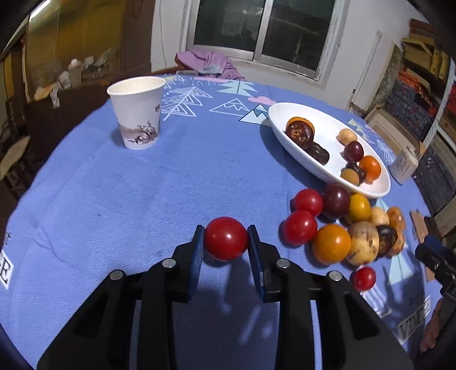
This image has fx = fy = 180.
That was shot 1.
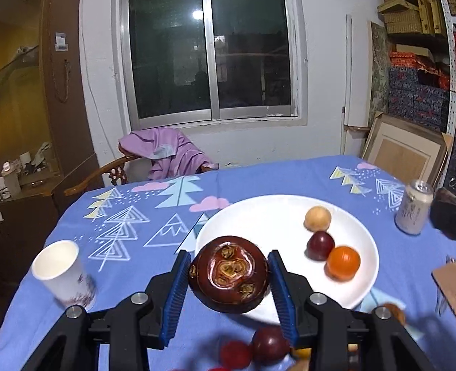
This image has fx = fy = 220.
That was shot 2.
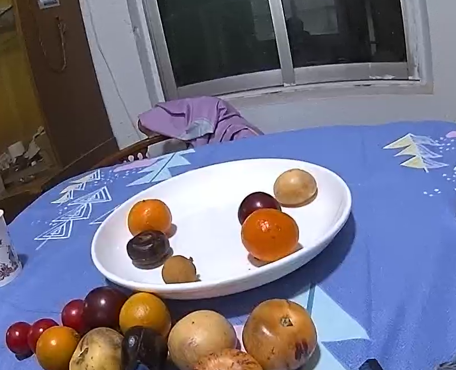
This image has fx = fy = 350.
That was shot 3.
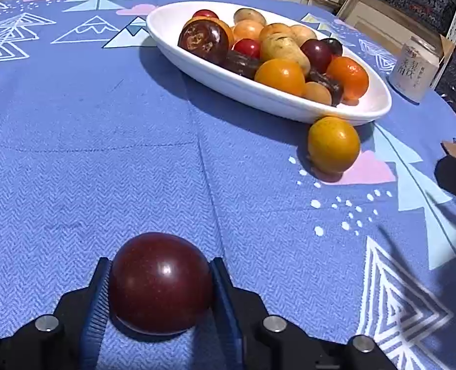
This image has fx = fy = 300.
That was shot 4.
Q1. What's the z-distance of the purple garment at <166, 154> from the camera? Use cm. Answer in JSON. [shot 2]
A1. {"estimate_cm": 103.3}

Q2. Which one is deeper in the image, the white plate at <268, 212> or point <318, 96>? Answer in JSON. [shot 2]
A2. {"estimate": "point <318, 96>"}

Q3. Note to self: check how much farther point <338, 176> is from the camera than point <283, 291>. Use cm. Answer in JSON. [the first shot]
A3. {"estimate_cm": 10.5}

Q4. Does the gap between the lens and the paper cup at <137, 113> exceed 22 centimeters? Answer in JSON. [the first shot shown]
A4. {"estimate": false}

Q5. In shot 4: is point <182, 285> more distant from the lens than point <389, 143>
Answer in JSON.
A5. {"estimate": false}

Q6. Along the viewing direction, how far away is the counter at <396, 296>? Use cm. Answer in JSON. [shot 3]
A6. {"estimate_cm": 22.3}

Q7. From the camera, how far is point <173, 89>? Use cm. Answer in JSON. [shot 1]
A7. {"estimate_cm": 36.4}

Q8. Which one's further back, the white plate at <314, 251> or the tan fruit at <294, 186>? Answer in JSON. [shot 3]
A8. {"estimate": "tan fruit"}

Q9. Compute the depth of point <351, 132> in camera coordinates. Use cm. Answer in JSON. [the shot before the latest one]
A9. {"estimate_cm": 58.7}

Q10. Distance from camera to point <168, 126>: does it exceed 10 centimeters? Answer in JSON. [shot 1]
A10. {"estimate": true}

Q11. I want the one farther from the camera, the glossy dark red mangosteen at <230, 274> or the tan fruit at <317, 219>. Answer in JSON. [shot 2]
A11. {"estimate": "tan fruit"}

